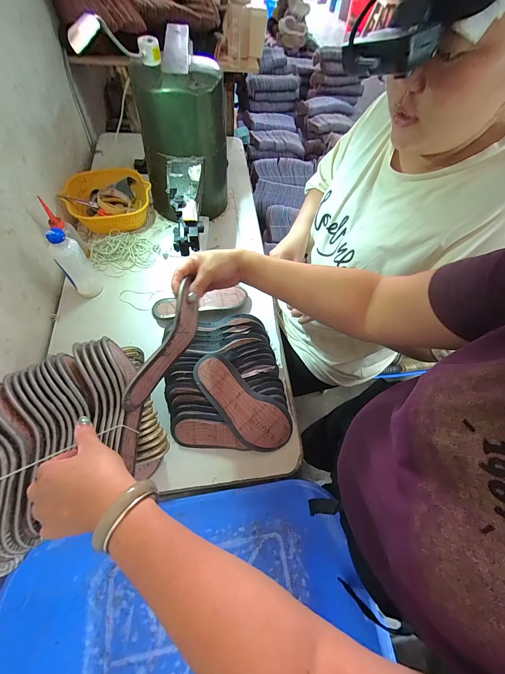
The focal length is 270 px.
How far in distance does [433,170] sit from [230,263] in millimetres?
361

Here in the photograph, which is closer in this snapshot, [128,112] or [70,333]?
[70,333]

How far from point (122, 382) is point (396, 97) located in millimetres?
537

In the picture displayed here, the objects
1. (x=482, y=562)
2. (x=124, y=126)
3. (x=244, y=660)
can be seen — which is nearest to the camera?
(x=482, y=562)

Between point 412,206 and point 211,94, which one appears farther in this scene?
point 211,94

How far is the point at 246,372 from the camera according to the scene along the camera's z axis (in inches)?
21.18

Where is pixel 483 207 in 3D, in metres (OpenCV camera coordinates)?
(0.326, -0.182, 0.382)

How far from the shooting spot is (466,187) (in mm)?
401

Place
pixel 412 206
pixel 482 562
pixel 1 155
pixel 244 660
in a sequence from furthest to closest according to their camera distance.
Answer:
pixel 1 155, pixel 412 206, pixel 244 660, pixel 482 562

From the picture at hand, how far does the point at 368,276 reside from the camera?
384 millimetres

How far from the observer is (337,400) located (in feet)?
4.351

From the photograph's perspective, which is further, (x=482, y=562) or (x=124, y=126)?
(x=124, y=126)

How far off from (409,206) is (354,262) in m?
0.120

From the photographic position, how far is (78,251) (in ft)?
1.916

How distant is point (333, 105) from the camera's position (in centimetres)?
200.5

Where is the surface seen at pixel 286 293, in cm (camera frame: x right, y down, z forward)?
(5.5, -6.9, 43.4)

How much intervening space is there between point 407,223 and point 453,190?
0.232 ft

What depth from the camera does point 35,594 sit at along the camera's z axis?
45.8 cm

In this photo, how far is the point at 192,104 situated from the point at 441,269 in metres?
0.617

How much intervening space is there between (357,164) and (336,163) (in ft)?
0.287

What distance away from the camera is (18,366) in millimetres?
509

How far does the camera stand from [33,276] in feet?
1.918

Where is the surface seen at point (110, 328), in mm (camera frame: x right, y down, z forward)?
(-338, -20, 645)
